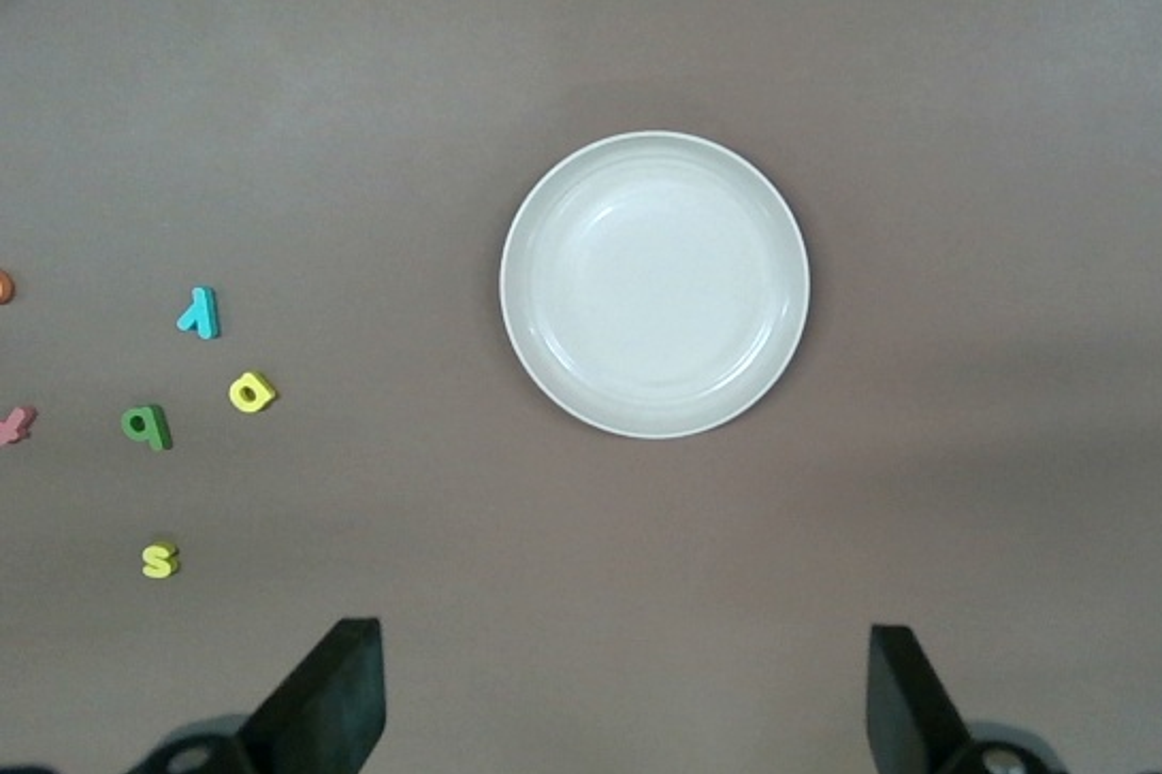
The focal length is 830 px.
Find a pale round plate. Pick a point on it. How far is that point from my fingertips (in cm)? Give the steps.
Where the fingertips would meet: pixel (633, 642), depth ~ 16.4 cm
Pale round plate: pixel (655, 273), depth ~ 55.1 cm
Forward = object depth - fingertip depth = 55.1 - 16.4 = 38.7 cm
Right of the fingertips ~ -1.1 cm
Down from the fingertips ~ -10.5 cm
Straight-line distance = sqrt(forward**2 + right**2 + down**2) = sqrt(38.7**2 + (-1.1)**2 + (-10.5)**2) = 40.1 cm
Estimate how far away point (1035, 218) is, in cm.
54.6
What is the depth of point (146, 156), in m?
0.543
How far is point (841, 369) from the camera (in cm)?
56.5
